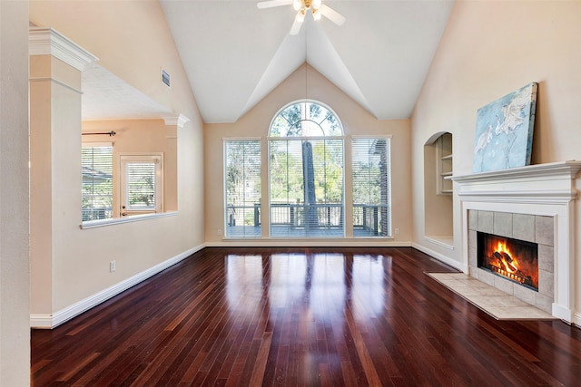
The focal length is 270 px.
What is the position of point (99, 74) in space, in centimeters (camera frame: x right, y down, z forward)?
(-234, -146, 334)

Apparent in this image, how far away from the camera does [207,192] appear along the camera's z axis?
636cm

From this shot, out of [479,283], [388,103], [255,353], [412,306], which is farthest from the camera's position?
[388,103]

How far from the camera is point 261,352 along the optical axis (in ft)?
6.95

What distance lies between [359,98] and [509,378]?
527cm

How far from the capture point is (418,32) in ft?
14.9

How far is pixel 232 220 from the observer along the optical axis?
21.0 ft

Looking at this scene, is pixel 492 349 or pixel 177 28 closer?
pixel 492 349

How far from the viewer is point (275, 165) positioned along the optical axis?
6.33 metres

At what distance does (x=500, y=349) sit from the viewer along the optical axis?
212 cm

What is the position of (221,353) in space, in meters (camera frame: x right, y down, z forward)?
(-0.53, 1.23, 2.11)

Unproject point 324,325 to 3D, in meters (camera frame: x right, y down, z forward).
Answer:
(0.31, 1.23, 2.52)

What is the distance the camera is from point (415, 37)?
461 cm

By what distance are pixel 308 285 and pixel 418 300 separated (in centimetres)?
133

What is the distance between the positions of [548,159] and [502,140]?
0.59 meters

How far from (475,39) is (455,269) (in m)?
3.40

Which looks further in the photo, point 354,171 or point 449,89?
point 354,171

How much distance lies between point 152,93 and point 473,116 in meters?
4.75

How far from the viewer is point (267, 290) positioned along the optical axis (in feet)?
11.4

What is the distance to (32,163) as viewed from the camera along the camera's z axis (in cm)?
249

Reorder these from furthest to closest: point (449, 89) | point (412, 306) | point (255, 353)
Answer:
point (449, 89), point (412, 306), point (255, 353)

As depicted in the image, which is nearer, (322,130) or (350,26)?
(350,26)

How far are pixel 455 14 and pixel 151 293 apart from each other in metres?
5.96
